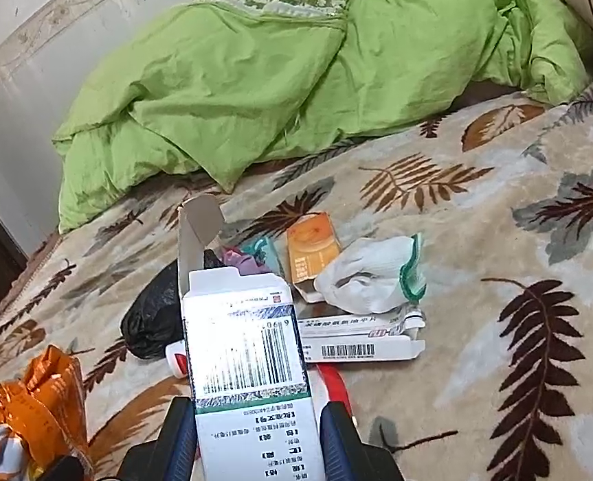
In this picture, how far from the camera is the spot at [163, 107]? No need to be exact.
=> 655 millimeters
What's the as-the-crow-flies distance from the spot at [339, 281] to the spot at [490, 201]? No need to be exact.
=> 189 millimeters
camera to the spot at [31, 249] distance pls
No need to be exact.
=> 1150 millimeters
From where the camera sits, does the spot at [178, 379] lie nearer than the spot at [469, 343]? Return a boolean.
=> false
